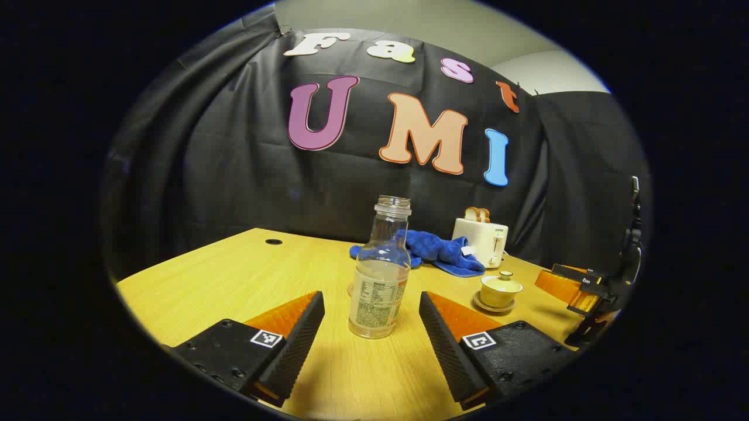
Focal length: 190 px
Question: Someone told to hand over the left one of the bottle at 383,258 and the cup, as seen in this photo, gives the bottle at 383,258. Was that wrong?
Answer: No.

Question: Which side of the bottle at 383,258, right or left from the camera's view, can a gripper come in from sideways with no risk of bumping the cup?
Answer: Left.

